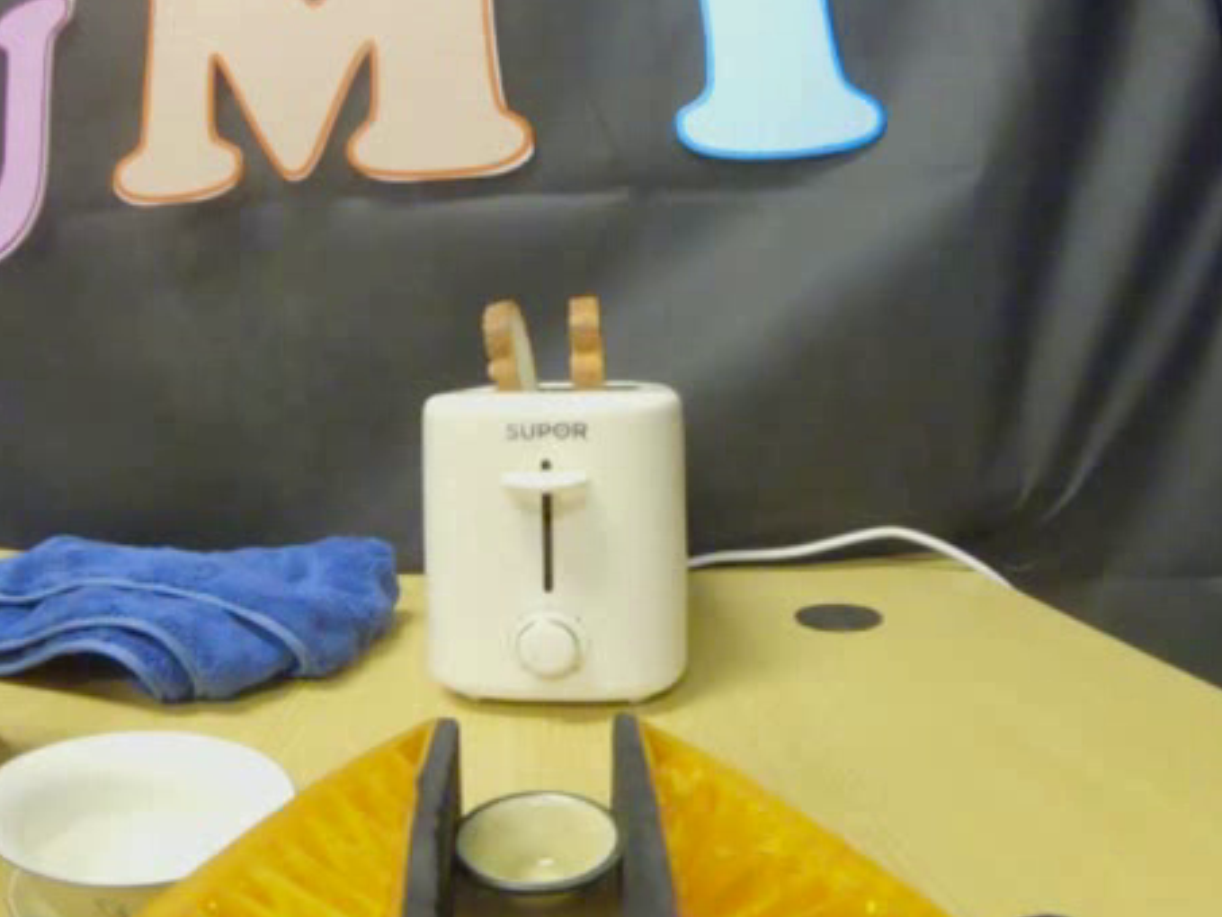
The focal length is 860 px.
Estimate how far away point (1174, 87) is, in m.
0.626
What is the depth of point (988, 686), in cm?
40.8
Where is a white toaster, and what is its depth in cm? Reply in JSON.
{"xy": [559, 457], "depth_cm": 41.7}
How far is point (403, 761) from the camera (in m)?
0.127
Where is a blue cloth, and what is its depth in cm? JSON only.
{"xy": [236, 618], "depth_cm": 44.5}
